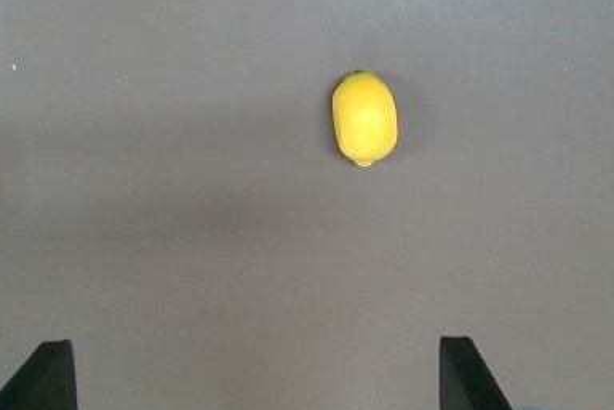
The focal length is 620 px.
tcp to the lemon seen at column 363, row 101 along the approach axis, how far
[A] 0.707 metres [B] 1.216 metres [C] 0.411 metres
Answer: [C] 0.411 metres
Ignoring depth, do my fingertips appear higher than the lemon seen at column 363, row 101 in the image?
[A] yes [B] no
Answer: [B] no
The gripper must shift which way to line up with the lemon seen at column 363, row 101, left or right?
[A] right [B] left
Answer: [A] right
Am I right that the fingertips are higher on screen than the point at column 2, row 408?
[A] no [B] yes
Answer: [B] yes
